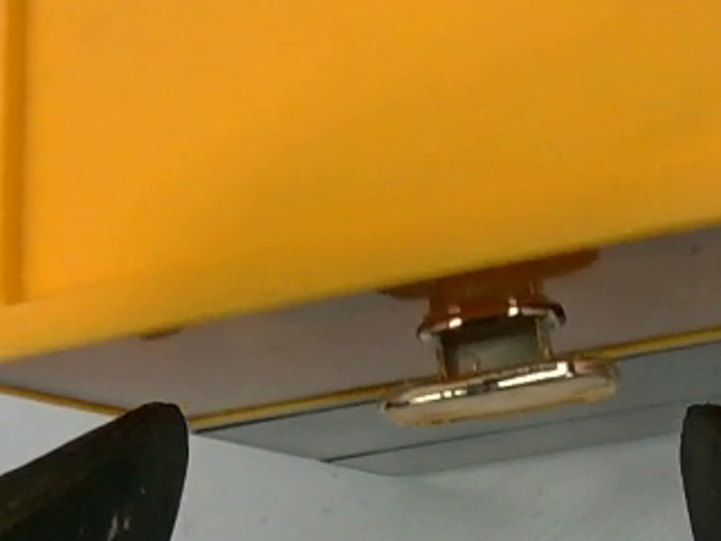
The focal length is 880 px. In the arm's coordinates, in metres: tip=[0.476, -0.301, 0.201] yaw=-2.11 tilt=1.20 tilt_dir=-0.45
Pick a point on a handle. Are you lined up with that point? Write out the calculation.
Handle: pixel (499, 376)
Going straight down, the gripper lands at: (429, 422)
Error right in the image ≈ 0.014 m
Error up in the image ≈ 0.005 m
Image right, in the arm's axes = (cos(yaw), sin(yaw)) = (cos(-2.11), sin(-2.11)) = (-0.513, -0.858)
Image up, in the arm's axes = (-sin(yaw), cos(yaw)) = (0.858, -0.513)
Move = error right × image right + error up × image up = 0.014 × (-0.513, -0.858) + 0.005 × (0.858, -0.513) = (-0.003, -0.015) m
New position = tip + move = (0.476, -0.301) + (-0.003, -0.015) = (0.473, -0.316) m
Distance to move = √((-0.003)² + (-0.015)²) = 0.015 m
Lined up (within 0.02 m)? 0.015 < 0.02, so yes
